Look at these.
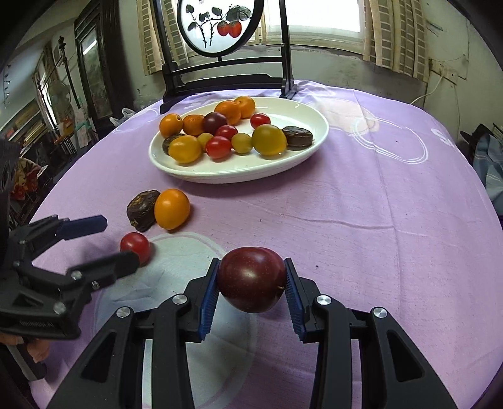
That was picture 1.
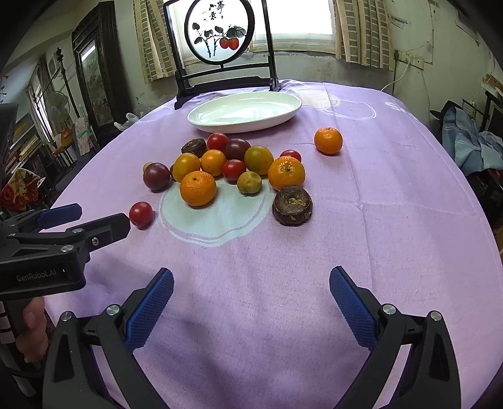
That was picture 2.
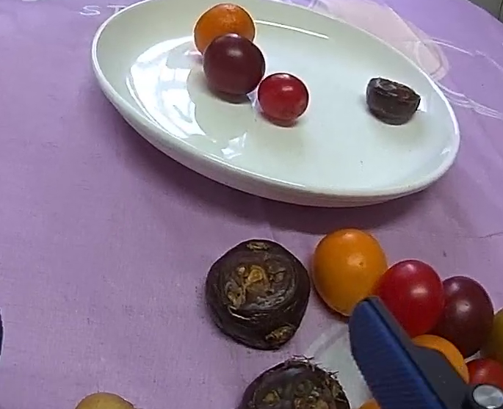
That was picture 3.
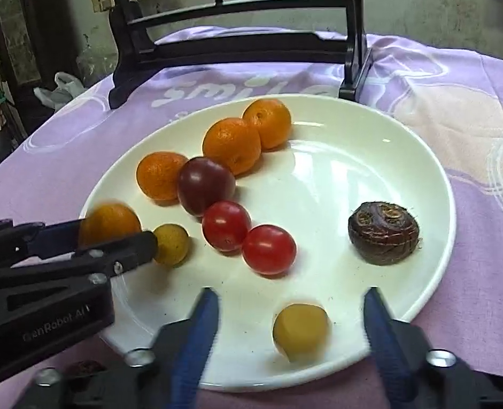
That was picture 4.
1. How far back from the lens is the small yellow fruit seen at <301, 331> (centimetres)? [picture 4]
13.3 centimeters.
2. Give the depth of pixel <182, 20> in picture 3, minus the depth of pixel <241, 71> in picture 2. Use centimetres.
-66.3 centimeters.
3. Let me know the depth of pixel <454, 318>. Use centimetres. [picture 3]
17.8 centimeters.
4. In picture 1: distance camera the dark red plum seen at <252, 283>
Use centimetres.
8.8 centimeters.
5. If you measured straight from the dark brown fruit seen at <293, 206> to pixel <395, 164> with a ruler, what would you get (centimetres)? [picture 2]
20.3 centimeters.
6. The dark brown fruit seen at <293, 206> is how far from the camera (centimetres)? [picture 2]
18.7 centimeters.
